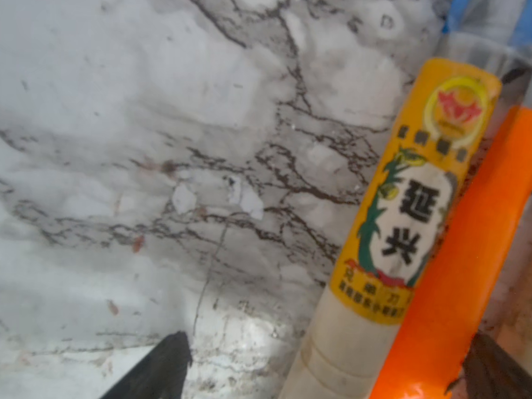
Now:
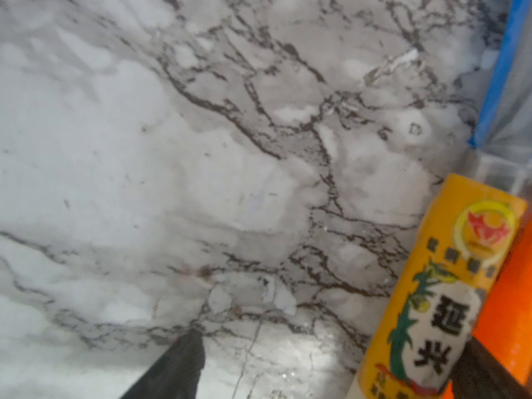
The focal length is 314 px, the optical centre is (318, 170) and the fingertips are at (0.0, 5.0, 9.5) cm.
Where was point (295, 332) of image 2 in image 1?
[263, 238]
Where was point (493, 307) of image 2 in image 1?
[465, 210]
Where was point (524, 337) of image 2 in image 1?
[494, 240]
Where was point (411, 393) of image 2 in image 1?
[378, 283]
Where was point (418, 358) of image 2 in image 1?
[386, 247]
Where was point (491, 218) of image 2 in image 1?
[461, 95]
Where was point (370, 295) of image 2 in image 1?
[340, 202]
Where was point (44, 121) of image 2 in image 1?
out of view
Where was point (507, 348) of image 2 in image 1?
[476, 253]
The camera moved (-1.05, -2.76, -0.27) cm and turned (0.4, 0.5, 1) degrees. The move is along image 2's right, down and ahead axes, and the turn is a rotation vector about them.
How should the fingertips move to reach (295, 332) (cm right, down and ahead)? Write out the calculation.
Match in image 1: (263, 238)
Lens distortion: small
Without the rotation = (263, 238) rotated by (-0.4, -0.5, -1) degrees = (261, 241)
Disparity in y = 241 - 332 = -91 px
Pixels from centre = 241 - 170 = 71 px
Depth = (focal length * move down - pixels from centre * move ahead) / disparity = (314 * (-2.76) - 71 * (-0.27)) / (-91) = (-866.64 - (-19.17)) / (-91) = -847.47 / (-91) = 9.3 cm
Right of the camera: about -0.7 cm
Down from the camera: about 4.5 cm
From the fingertips = (right, down, depth) - fingertips = (-0.7, 4.5, 9.3) - (0.0, 5.0, 9.5) = (-0.7, -0.5, -0.2) cm
Between the fingers? yes
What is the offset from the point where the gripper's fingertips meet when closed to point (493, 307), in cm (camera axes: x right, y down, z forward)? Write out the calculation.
Match in image 1: (465, 210)
Lens distortion: small
Without the rotation = (465, 210) rotated by (-0.4, -0.5, -1) degrees = (462, 210)
Disparity in y = 210 - 307 = -97 px
Pixels from centre = 210 - 170 = 40 px
Depth = (focal length * move down - pixels from centre * move ahead) / disparity = (314 * (-2.76) - 40 * (-0.27)) / (-97) = (-866.64 - (-10.8)) / (-97) = -855.84 / (-97) = 8.8 cm
Right of the camera: about 4.9 cm
Down from the camera: about 3.6 cm
From the fingertips = (right, down, depth) - fingertips = (4.9, 3.6, 8.8) - (0.0, 5.0, 9.5) = (4.9, -1.4, -0.7) cm
Between the fingers? maybe
